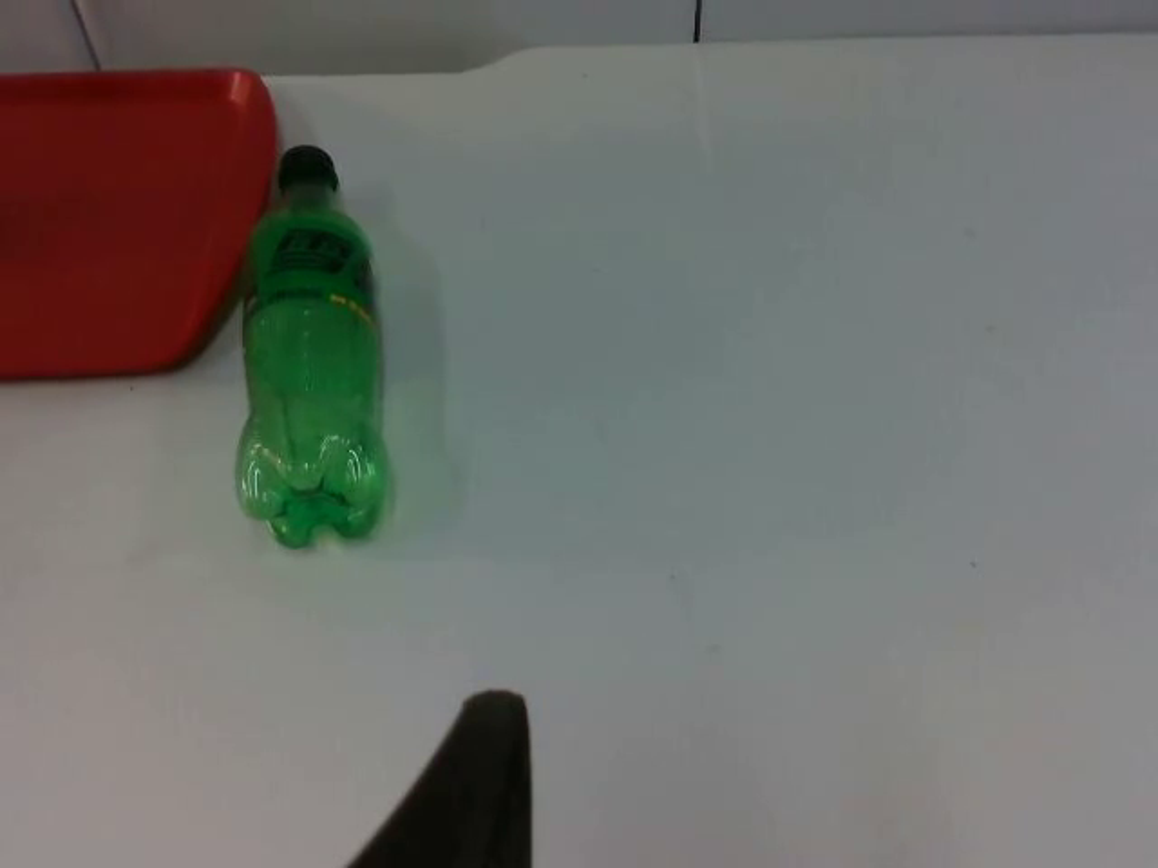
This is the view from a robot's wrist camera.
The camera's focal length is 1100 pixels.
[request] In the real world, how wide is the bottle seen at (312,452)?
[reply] 5.9 cm.
